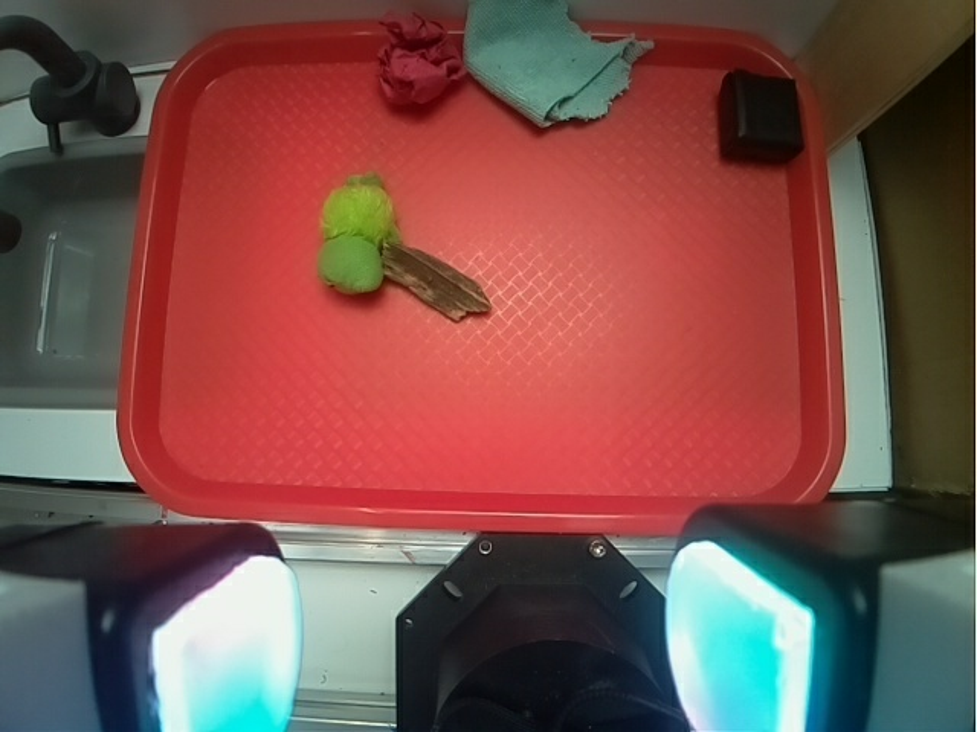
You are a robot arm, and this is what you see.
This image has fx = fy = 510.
1. How far off is the blue cloth from whoever took this picture (centimetres)? Roughly is fine. Answer in a sentence.
Judging by eye, the blue cloth is 30 centimeters from the camera.
2. Can you estimate how long the orange-red tray is (centimetres)? Roughly is fine. Answer in a sentence.
The actual length of the orange-red tray is close to 41 centimeters.
3. Looking at the picture, what's the actual width of the black block (centimetres)? Roughly is fine. Tell me briefly.
The width of the black block is 5 centimeters.
4. how wide would u say the orange-red tray is
I need it in centimetres. Roughly is fine. Tell me briefly.
Measured across, the orange-red tray comes to 26 centimeters.
